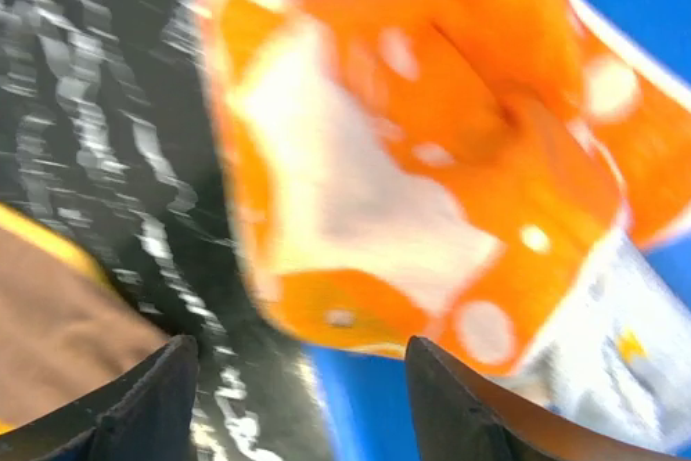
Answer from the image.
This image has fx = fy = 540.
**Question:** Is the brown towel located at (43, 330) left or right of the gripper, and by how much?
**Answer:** left 22.0 cm

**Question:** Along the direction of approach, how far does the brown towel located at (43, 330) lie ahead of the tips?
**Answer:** ~18.2 cm

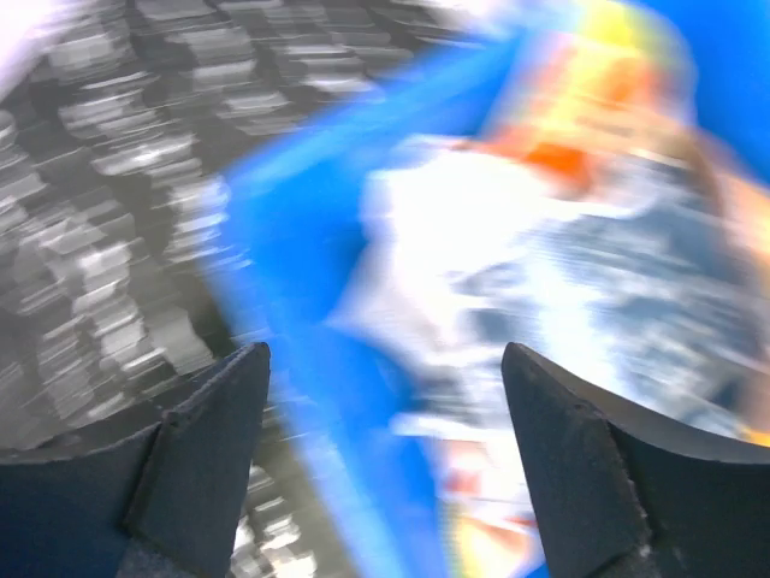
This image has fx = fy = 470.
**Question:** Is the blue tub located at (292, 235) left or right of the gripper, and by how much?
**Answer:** left 5.7 cm

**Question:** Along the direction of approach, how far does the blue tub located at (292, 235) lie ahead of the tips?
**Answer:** ~13.3 cm

